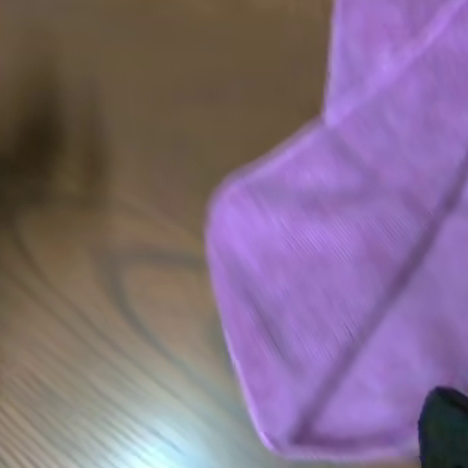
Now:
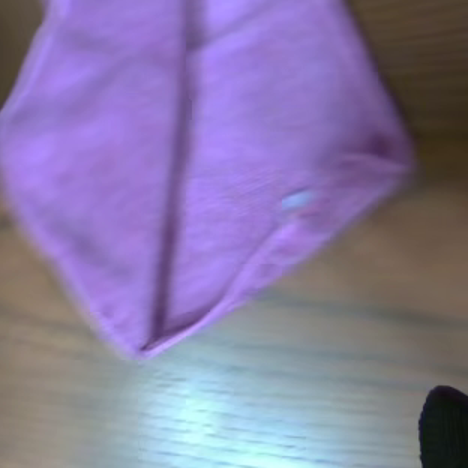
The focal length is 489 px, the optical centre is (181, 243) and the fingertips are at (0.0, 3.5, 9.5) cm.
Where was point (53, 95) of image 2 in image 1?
[298, 184]
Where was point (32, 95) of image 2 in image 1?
[277, 173]
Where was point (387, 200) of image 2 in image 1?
out of view
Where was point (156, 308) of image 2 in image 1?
[306, 416]
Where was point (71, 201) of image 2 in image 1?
[270, 279]
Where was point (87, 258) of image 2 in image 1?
[261, 336]
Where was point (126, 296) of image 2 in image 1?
[286, 390]
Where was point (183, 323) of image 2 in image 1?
[322, 442]
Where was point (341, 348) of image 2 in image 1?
out of view
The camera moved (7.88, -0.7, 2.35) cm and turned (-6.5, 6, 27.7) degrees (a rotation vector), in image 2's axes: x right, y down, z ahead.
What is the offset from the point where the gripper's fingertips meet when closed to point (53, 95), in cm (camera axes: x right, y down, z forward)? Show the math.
Same point in image 1: (298, 184)
Lens distortion: small
Corrected for the turn = (298, 184) rotated by (6.5, -6, -27.7) degrees = (195, 94)
Parallax in x = 195 - 53 = 142 px
Pixels from centre = 195 - 181 = 14 px
Depth = (focal length * move right - pixels from centre * move ahead) / parallax = (489 * 7.88 - 14 * 2.35) / 142 = (3853.32 - 32.9) / 142 = 3820.42 / 142 = 26.9 cm
Right of the camera = (x - centre x) * depth / focal length = (53 - 181) * 26.9 / 489 = -7.0 cm
Down from the camera = (y - centre y) * depth / focal length = (95 - 243) * 26.9 / 489 = -8.1 cm
Offset = (right, down, depth) - fingertips = (-7.0, -8.1, 26.9) - (0.0, 3.5, 9.5) = (-7.0, -11.6, 17.4) cm
If I closed now, would that point be between the fingertips? no
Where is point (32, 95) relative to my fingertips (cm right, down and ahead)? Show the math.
Same point in image 1: (277, 173)
Lens distortion: small
Corrected for the turn = (277, 173) rotated by (6.5, -6, -27.7) degrees = (171, 93)
Parallax in x = 171 - 32 = 139 px
Pixels from centre = 171 - 181 = -10 px
Depth = (focal length * move right - pixels from centre * move ahead) / parallax = (489 * 7.88 - (-10) * 2.35) / 139 = (3853.32 - (-23.5)) / 139 = 3876.82 / 139 = 27.9 cm
Right of the camera ≈ -8.6 cm
Down from the camera ≈ -8.5 cm
Offset = (right, down, depth) - fingertips = (-8.6, -8.5, 27.9) - (0.0, 3.5, 9.5) = (-8.6, -12.0, 18.4) cm
If I closed now, would that point be between the fingertips? no
